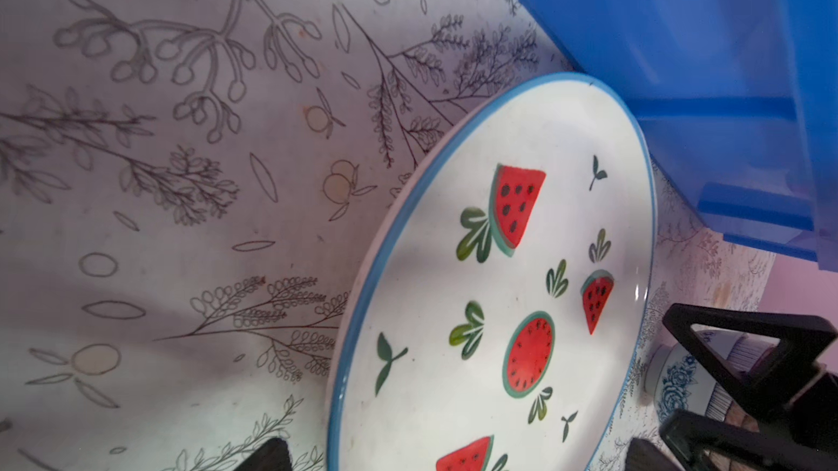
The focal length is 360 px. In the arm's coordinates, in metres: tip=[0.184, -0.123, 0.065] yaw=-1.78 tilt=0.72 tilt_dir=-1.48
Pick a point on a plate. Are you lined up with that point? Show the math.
Plate: at (491, 326)
Spot straight below the gripper: (393, 397)
Error right in the picture ≈ 0.050 m
Error up in the picture ≈ 0.006 m
Picture right, in the arm's axes = (cos(yaw), sin(yaw)) = (cos(-1.78), sin(-1.78)) = (-0.208, -0.978)
Picture up, in the arm's axes = (-sin(yaw), cos(yaw)) = (0.978, -0.208)
Move = error right × picture right + error up × picture up = 0.050 × (-0.208, -0.978) + 0.006 × (0.978, -0.208) = (-0.005, -0.050) m
New position = tip + move = (0.184, -0.123) + (-0.005, -0.050) = (0.179, -0.173) m
Length of the move = √((-0.005)² + (-0.050)²) = 0.050 m
Lined up (within 0.02 m)? 0.050 ≥ 0.02, so no
